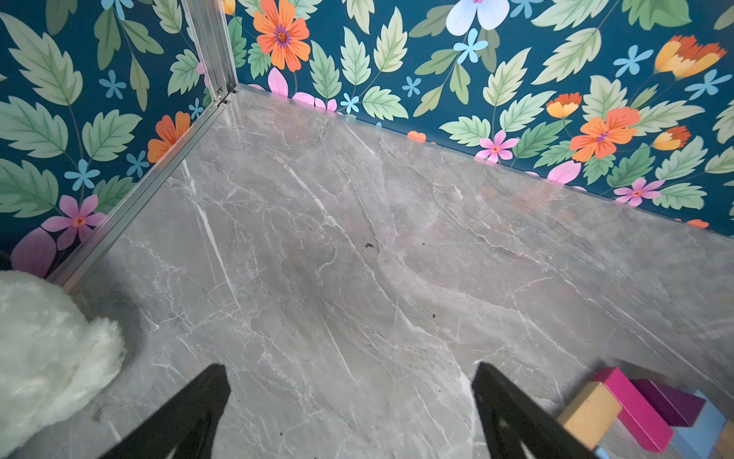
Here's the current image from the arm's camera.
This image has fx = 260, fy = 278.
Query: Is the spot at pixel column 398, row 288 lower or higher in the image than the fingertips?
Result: higher
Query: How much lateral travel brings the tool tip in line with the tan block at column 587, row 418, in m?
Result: right 0.215
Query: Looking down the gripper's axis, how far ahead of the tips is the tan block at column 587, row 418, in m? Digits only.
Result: 0.076
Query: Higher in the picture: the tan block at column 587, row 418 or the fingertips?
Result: the fingertips
